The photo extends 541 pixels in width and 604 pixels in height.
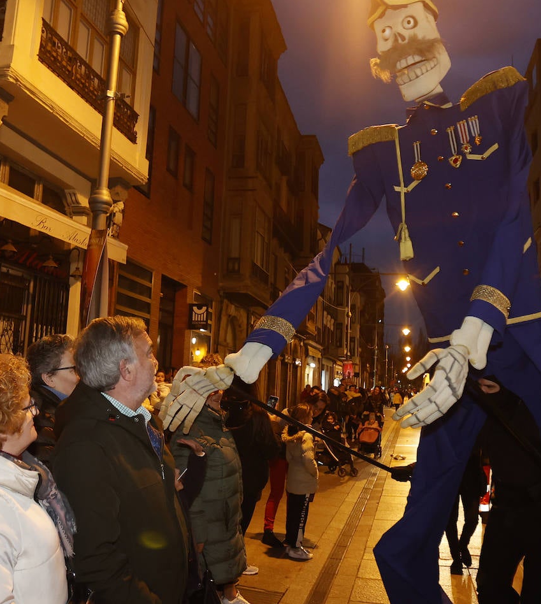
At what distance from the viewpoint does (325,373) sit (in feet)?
160

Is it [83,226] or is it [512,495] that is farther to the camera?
[83,226]

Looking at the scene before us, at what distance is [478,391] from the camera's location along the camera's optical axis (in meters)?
2.84

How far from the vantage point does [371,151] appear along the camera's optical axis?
11.6 feet

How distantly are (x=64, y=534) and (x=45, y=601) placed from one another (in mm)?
261

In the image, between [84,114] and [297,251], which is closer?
[84,114]

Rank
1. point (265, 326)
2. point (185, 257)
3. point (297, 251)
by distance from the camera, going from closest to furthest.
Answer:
point (265, 326) < point (185, 257) < point (297, 251)

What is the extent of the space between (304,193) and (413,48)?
31844mm

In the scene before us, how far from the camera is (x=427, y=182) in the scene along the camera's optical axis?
3.31 meters

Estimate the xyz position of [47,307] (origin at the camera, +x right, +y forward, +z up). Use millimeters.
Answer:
(-4305, 11751, -109)

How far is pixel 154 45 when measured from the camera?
15140 mm

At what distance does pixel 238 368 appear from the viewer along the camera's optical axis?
2.88 metres

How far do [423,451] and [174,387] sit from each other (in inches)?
58.5

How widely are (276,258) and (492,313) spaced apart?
85.0 feet

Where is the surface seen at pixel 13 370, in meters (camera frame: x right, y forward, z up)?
(-0.95, 2.23, -0.25)

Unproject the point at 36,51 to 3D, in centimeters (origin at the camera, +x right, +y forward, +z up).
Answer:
(-364, 958, 387)

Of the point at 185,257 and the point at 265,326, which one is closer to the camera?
the point at 265,326

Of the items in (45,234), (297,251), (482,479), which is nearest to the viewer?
(482,479)

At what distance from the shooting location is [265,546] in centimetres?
699

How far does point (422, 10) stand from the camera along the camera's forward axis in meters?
3.39

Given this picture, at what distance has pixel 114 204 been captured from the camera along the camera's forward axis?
12.9m

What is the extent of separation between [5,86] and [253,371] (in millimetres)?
8047

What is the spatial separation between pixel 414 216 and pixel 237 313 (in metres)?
19.1
